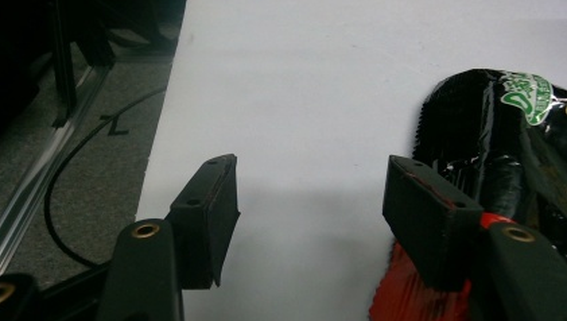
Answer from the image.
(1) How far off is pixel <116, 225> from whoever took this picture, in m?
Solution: Estimated at 0.775 metres.
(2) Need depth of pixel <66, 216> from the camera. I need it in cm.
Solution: 79.0 centimetres, roughly.
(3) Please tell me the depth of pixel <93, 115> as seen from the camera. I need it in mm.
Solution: The camera is 1006 millimetres from pixel <93, 115>.
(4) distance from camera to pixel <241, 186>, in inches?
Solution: 5.2 inches from the camera.
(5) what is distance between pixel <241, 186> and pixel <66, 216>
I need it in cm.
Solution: Just about 88.4 centimetres.
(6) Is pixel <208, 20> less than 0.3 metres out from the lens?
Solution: yep
